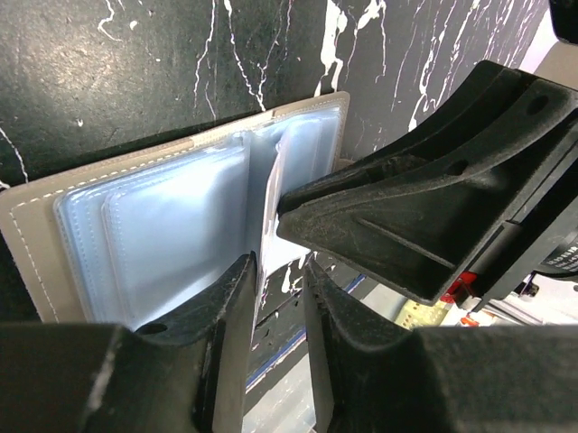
As for the spot at pixel <83, 69> and the spot at pixel <429, 208>, the farther away is the spot at pixel <429, 208>.
Between the spot at pixel <289, 46> and the spot at pixel <267, 248>, the one closer to the camera is the spot at pixel <289, 46>.
Looking through the camera, the spot at pixel <295, 222> is about 0.162 metres away.
The spot at pixel <539, 57> is at a depth of 0.559 metres.
